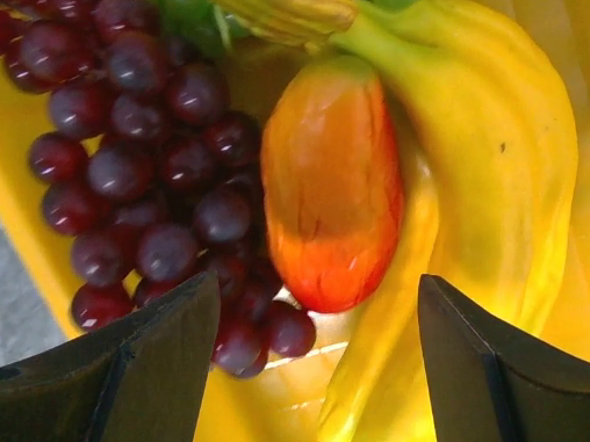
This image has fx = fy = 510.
the grapes seen at (126,149) to pixel (150,23) dist ... 4.2 centimetres.
distance the red-orange pepper seen at (331,183) to pixel (150,427) ... 8.5 centimetres.
Euclidean distance pixel (489,343) to pixel (336,157) ... 7.9 centimetres.
pixel (5,267) vs the grapes seen at (126,149) depth delta ... 10.1 centimetres.
